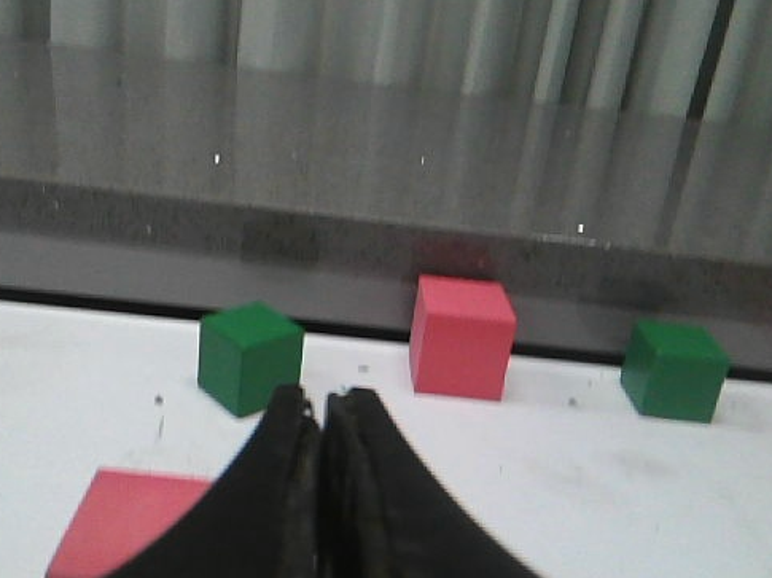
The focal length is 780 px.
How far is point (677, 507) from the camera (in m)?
0.445
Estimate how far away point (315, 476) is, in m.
0.100
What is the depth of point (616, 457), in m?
0.484
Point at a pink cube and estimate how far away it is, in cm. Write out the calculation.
Pixel: (465, 320)
Endpoints: (456, 396), (468, 280)
Size in the image = √((468 - 456)² + (396 - 280)²) = 117 px
Actual size ≈ 8.3 cm
Distance = focal length × actual size / size in the image = 780 × 8.3 / 117 = 55.3 cm
